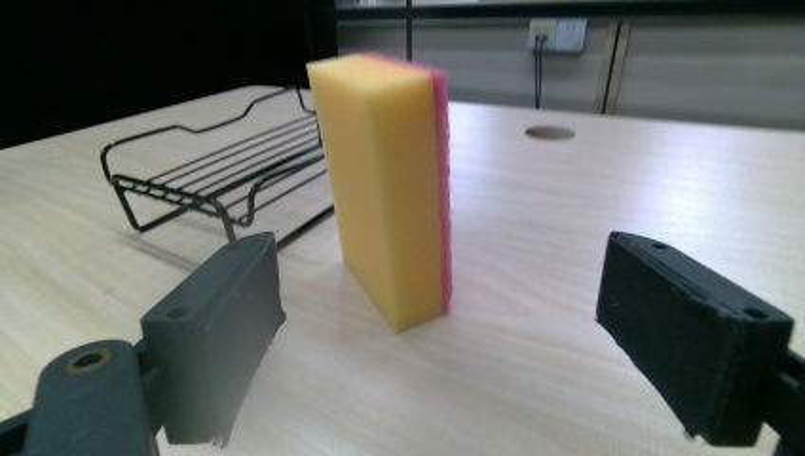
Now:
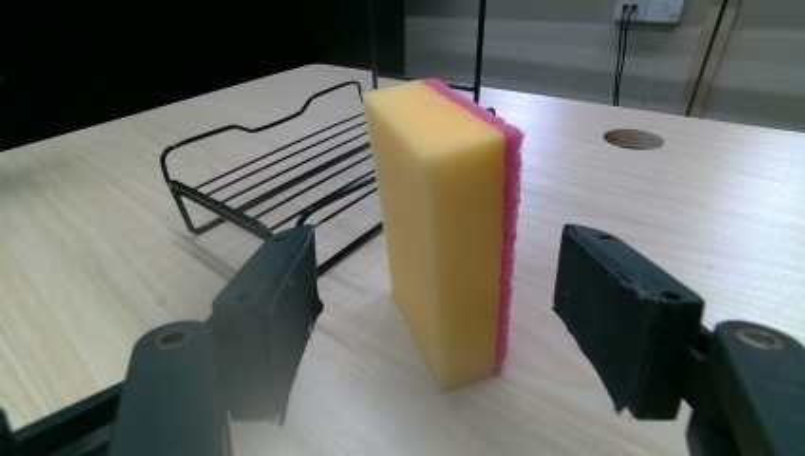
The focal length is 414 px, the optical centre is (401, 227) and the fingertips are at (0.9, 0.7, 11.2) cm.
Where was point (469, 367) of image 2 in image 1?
[420, 310]
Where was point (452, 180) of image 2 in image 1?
[392, 110]
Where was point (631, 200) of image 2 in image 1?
[553, 178]
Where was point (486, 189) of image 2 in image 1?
[421, 121]
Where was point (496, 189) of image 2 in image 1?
[429, 122]
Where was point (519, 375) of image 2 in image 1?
[464, 312]
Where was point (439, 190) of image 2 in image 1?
[381, 119]
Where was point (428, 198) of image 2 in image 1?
[372, 128]
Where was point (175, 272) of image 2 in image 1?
[121, 265]
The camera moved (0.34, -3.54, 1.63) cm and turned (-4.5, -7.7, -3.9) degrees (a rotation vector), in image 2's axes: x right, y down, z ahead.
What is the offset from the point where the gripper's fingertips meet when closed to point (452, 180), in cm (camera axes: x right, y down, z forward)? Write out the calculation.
Match in image 1: (392, 110)
Lens distortion: small
Without the rotation = (392, 110) rotated by (4.5, 7.7, 3.9) degrees = (458, 75)
Parallax in y = 75 - 180 = -105 px
Pixels from centre = 75 - 227 = -152 px
Depth = (focal length * move down - pixels from centre * move ahead) / parallax = (414 * (-3.54) - (-152) * 1.63) / (-105) = (-1465.56 - (-247.76)) / (-105) = -1217.8 / (-105) = 11.6 cm
Right of the camera = (x - centre x) * depth / focal length = (452 - 401) * 11.6 / 414 = 1.4 cm
Down from the camera = (y - centre y) * depth / focal length = (180 - 227) * 11.6 / 414 = -1.3 cm
Offset = (right, down, depth) - fingertips = (1.4, -1.3, 11.6) - (0.9, 0.7, 11.2) = (0.5, -2.0, 0.4) cm
Would the fingertips close on that exact spot? maybe
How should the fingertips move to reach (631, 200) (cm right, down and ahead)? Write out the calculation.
Match in image 1: (553, 178)
Lens distortion: small
Without the rotation = (553, 178) rotated by (4.5, 7.7, 3.9) degrees = (627, 154)
Parallax in y = 154 - 200 = -46 px
Pixels from centre = 154 - 227 = -73 px
Depth = (focal length * move down - pixels from centre * move ahead) / parallax = (414 * (-3.54) - (-73) * 1.63) / (-46) = (-1465.56 - (-118.99)) / (-46) = -1346.57 / (-46) = 29.3 cm
Right of the camera = (x - centre x) * depth / focal length = (631 - 401) * 29.3 / 414 = 16.3 cm
Down from the camera = (y - centre y) * depth / focal length = (200 - 227) * 29.3 / 414 = -1.9 cm
Offset = (right, down, depth) - fingertips = (16.3, -1.9, 29.3) - (0.9, 0.7, 11.2) = (15.4, -2.6, 18.1) cm
Would the fingertips close on that exact spot? no
